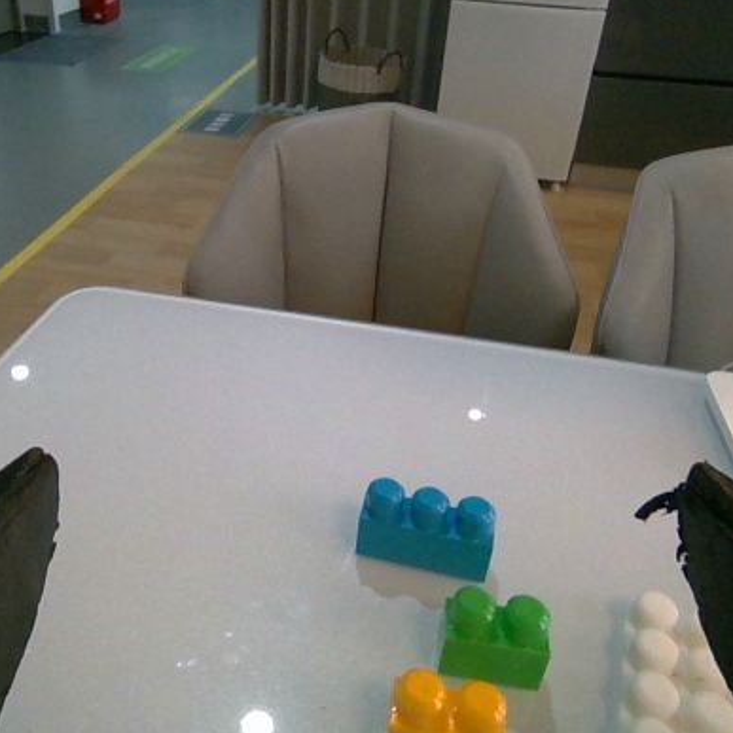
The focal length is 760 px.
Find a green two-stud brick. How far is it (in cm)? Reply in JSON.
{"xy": [499, 635], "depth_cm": 44.7}
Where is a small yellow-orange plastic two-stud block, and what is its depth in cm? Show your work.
Pixel: (447, 720)
Edge pixels: (389, 717), (506, 717)
Apparent size = 506 - 389 = 117 px
Real size ≈ 6.0 cm
Distance from the camera = focal length * real size / apparent size = 760 * 6.0 / 117 = 39.0 cm
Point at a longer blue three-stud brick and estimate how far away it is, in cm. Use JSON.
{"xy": [427, 525], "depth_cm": 51.6}
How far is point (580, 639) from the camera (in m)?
0.496
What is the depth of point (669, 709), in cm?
42.5
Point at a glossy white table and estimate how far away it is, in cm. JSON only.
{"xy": [165, 485], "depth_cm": 61.6}
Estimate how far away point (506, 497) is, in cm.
61.5
